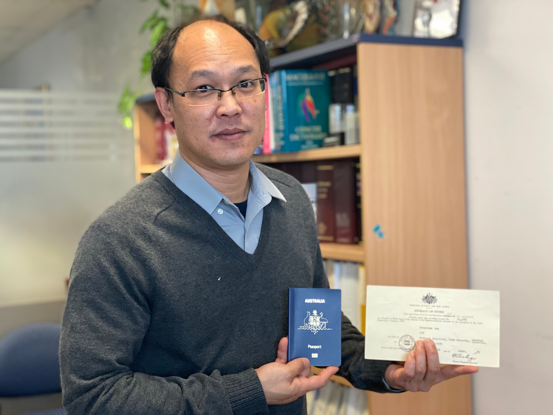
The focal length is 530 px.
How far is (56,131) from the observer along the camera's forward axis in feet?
11.7

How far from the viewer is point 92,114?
12.3ft

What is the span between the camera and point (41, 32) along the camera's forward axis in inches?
177

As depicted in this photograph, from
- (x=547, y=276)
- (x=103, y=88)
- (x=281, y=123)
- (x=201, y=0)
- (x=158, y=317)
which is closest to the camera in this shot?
(x=158, y=317)

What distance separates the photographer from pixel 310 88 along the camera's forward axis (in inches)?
82.2

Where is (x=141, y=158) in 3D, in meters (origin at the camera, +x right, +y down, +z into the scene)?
(-0.79, -0.29, 3.12)

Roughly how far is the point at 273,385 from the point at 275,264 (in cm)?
28

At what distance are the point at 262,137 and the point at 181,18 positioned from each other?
85.2 inches

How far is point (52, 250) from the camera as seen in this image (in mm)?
3572

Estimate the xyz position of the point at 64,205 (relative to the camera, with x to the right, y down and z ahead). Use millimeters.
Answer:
(-1447, -15, 3613)

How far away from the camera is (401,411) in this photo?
6.02 ft

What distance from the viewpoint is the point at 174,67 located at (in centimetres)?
127

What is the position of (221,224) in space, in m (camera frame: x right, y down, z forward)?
(-0.13, 0.04, 1.26)

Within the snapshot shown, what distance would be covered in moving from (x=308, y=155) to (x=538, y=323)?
963 mm

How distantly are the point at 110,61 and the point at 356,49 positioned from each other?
284 cm

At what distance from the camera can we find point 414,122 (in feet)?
6.04

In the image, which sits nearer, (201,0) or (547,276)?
(547,276)

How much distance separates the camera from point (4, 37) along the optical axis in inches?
167

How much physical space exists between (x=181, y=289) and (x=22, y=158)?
8.91 feet

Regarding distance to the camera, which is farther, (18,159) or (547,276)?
(18,159)

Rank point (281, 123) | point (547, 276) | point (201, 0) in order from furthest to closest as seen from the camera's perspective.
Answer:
point (201, 0), point (281, 123), point (547, 276)

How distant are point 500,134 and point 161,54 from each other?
1.17 metres

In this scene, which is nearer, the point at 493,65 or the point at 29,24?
the point at 493,65
